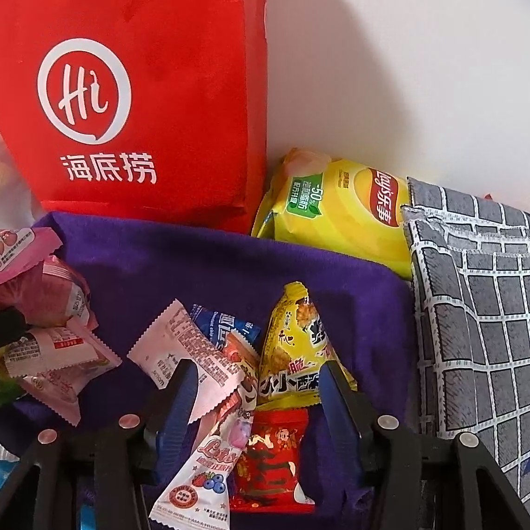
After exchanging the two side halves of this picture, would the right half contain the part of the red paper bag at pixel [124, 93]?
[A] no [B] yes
B

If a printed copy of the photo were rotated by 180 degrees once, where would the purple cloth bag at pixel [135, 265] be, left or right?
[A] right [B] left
A

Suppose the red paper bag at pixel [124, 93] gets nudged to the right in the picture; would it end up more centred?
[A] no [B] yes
B

